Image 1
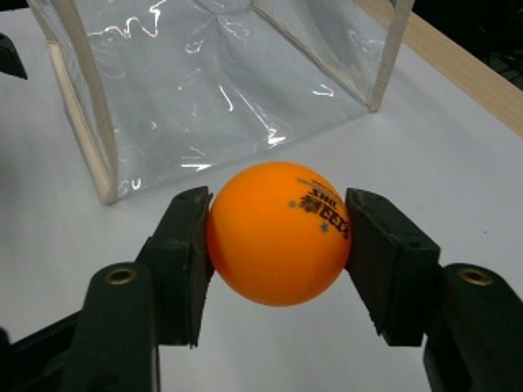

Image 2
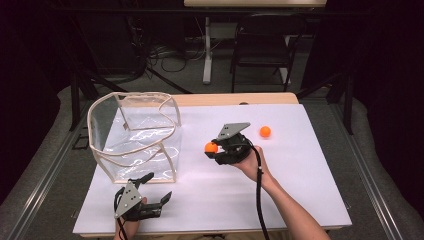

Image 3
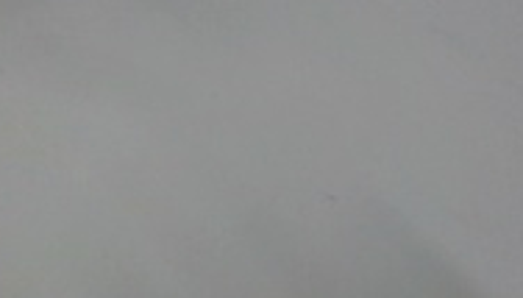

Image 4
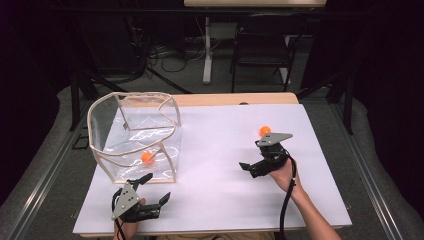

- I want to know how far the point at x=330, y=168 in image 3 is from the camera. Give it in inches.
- Roughly 8.8 inches.
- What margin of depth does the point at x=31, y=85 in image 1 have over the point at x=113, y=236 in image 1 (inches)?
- Around 2.9 inches, I think.
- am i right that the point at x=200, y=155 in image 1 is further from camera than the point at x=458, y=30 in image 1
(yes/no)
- no
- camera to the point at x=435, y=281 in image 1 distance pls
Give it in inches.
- The point at x=435, y=281 in image 1 sits about 2.9 inches away.
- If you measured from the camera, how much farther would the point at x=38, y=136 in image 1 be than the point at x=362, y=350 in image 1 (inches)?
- Estimated 2.6 inches.
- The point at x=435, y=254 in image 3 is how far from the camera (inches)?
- I'd estimate 8.0 inches.
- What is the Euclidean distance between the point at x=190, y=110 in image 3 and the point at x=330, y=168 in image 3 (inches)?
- 2.4 inches
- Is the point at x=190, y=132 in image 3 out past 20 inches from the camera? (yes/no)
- no
